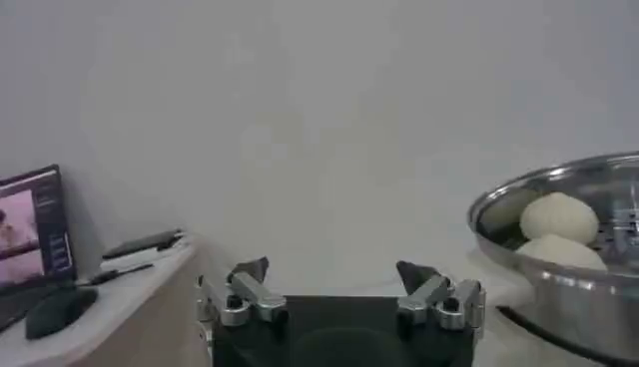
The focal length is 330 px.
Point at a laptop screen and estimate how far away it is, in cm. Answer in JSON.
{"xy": [35, 229], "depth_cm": 70.4}
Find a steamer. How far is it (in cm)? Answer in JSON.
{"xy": [589, 307], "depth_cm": 23.4}
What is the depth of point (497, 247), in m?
0.296
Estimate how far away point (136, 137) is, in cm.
70.1
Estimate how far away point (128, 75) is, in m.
0.677
